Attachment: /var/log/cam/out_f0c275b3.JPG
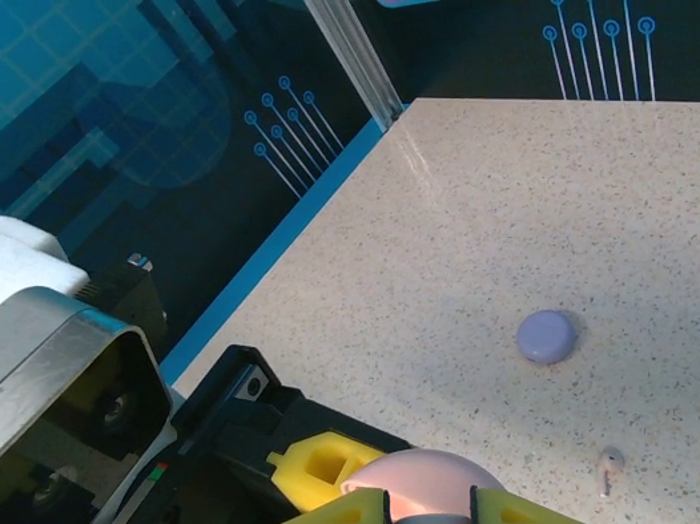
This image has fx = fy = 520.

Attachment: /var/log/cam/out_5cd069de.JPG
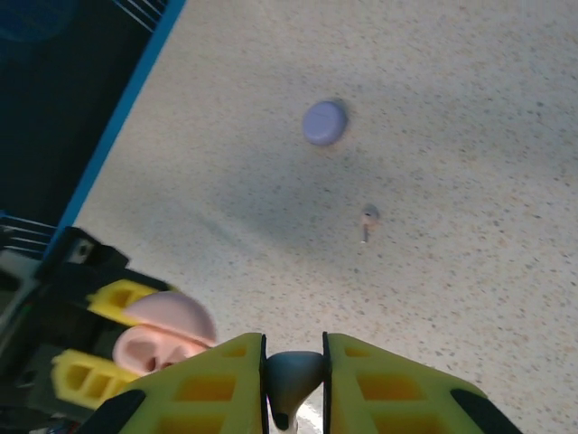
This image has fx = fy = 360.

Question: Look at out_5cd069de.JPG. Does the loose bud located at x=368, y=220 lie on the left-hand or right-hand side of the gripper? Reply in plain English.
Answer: That's right.

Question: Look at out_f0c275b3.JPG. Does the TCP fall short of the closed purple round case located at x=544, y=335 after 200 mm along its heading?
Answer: yes

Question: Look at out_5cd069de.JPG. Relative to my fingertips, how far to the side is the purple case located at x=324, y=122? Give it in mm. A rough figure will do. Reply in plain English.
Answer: Best guess: 34 mm right.

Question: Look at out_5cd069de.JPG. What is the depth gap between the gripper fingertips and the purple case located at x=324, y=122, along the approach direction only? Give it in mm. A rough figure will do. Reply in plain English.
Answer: Something like 315 mm.

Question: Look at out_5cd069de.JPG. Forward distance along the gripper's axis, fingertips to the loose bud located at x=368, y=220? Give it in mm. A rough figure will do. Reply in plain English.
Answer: Close to 230 mm.

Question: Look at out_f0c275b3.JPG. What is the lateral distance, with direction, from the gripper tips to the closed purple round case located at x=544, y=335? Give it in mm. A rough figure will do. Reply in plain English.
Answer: Maybe 99 mm right.

